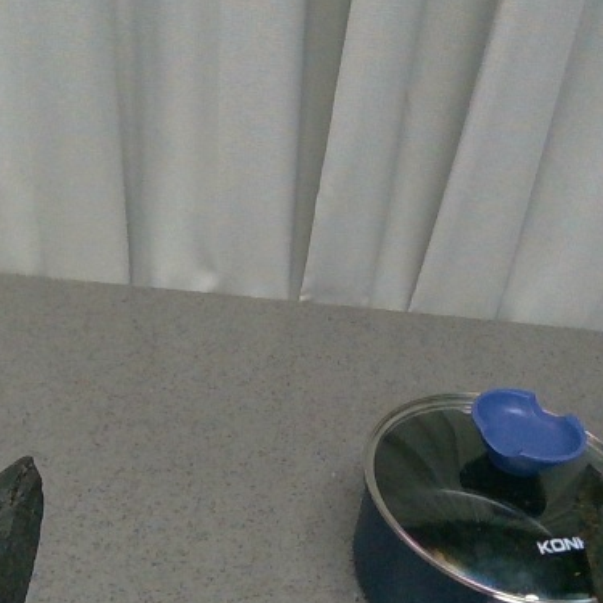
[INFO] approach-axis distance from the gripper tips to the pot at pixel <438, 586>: 0.156 metres
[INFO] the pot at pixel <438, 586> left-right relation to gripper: Right
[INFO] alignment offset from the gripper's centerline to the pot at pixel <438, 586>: 0.093 metres right and 0.205 metres down
